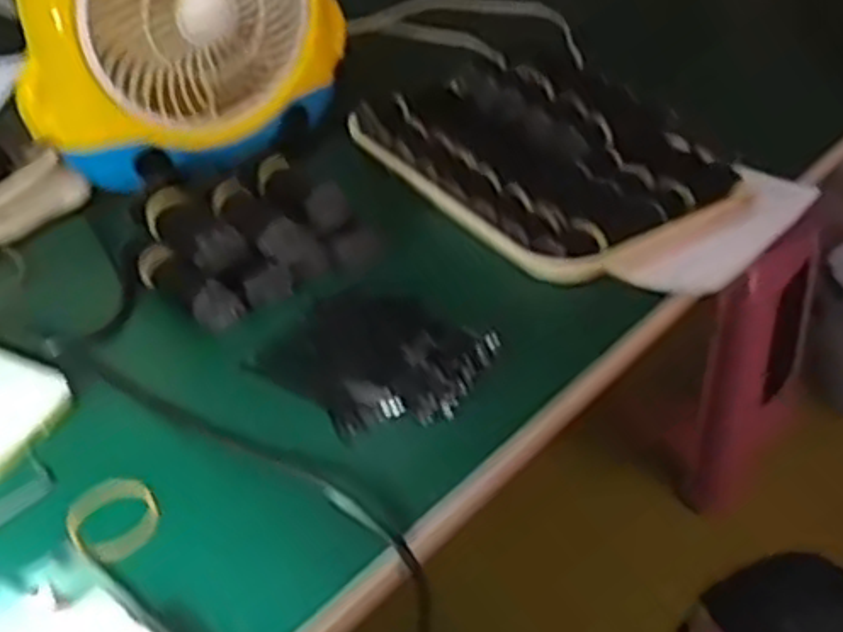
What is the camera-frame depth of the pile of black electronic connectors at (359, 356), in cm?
60.9
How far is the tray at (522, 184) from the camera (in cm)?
82.0
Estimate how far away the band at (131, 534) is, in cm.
50.5
